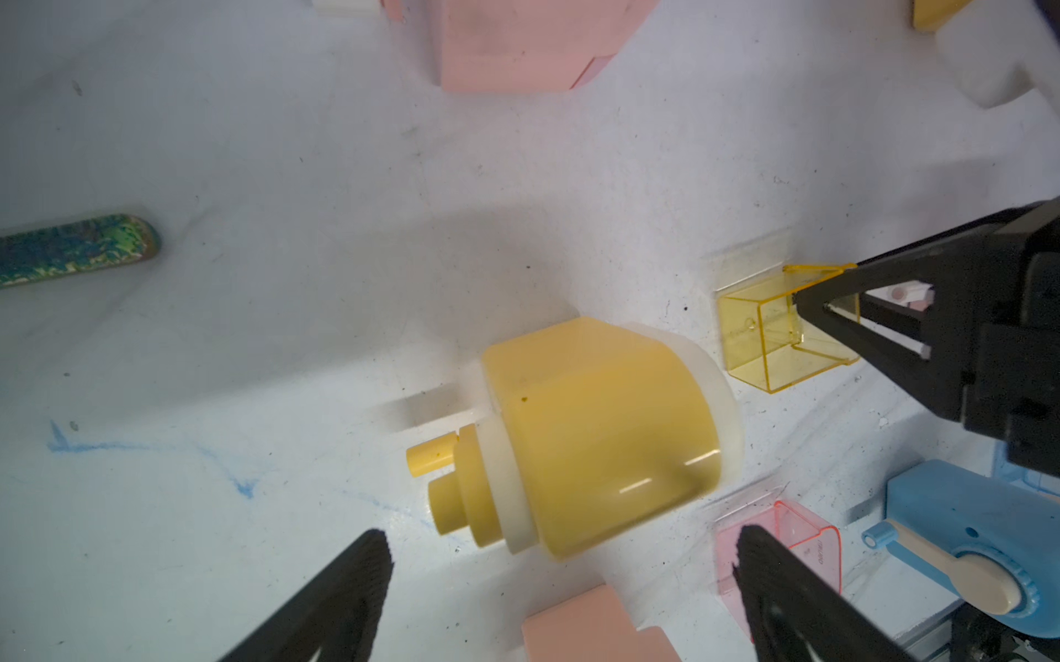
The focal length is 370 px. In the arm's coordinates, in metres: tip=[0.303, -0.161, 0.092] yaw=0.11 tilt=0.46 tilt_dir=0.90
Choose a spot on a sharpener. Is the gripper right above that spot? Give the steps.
Sharpener: pixel (602, 442)
Going straight down, the gripper lands at: (543, 541)
Gap right in the image: about 0.013 m
Gap up in the image: about 0.026 m
Image right, in the arm's axes = (cos(yaw), sin(yaw)) = (cos(0.11), sin(0.11)) = (0.994, 0.110)
Image up, in the arm's axes = (-sin(yaw), cos(yaw)) = (-0.110, 0.994)
Move = gap right * image right + gap up * image up = 0.013 * (0.994, 0.110) + 0.026 * (-0.110, 0.994) = (0.010, 0.027) m
Target = tip + move = (0.303, -0.161) + (0.010, 0.027) = (0.313, -0.134) m
Length of the move = sqrt(0.010^2 + 0.027^2) = 0.029 m
Lined up (within 0.02 m)? 0.029 >= 0.02, so no
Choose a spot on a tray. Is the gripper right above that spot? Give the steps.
Tray: pixel (769, 338)
Going straight down, the gripper lands at: (543, 541)
Gap right in the image: about 0.152 m
Gap up in the image: about 0.030 m
Image right, in the arm's axes = (cos(yaw), sin(yaw)) = (cos(0.11), sin(0.11)) = (0.994, 0.110)
Image up, in the arm's axes = (-sin(yaw), cos(yaw)) = (-0.110, 0.994)
Move = gap right * image right + gap up * image up = 0.152 * (0.994, 0.110) + 0.030 * (-0.110, 0.994) = (0.148, 0.047) m
Target = tip + move = (0.303, -0.161) + (0.148, 0.047) = (0.451, -0.114) m
Length of the move = sqrt(0.148^2 + 0.047^2) = 0.155 m
Lined up (within 0.02 m)? 0.155 >= 0.02, so no
